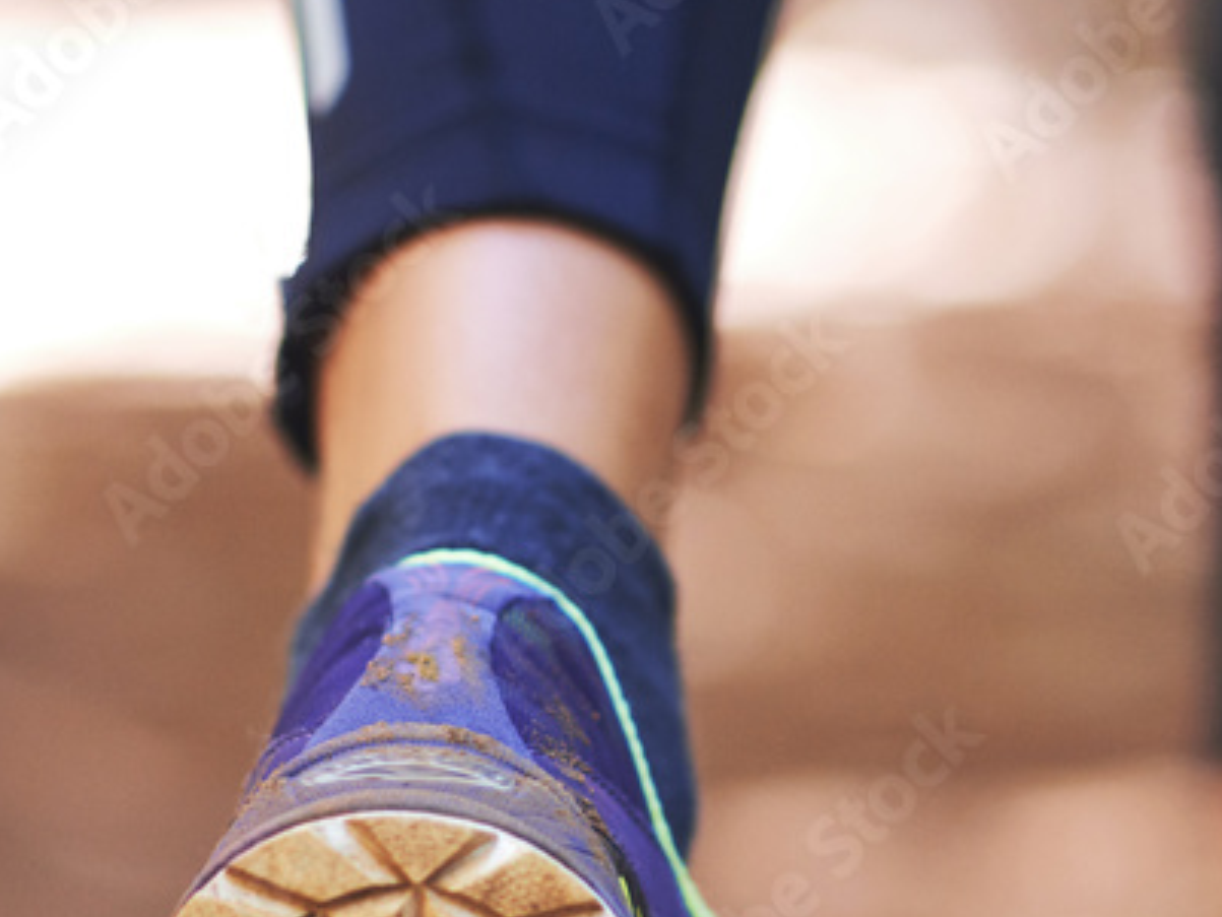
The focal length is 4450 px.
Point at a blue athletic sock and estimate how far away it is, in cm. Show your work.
Position in the image: (553, 549)
Opposite edges: (397, 464), (693, 760)
Size in the image = √((693 − 397)² + (760 − 464)²) = 419 px
Real size ≈ 7.2 cm
Distance = focal length × real size ÷ size in the image = 4450 × 7.2 ÷ 419 = 76.5 cm
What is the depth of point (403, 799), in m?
0.698
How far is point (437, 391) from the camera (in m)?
0.773
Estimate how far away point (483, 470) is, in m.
0.762
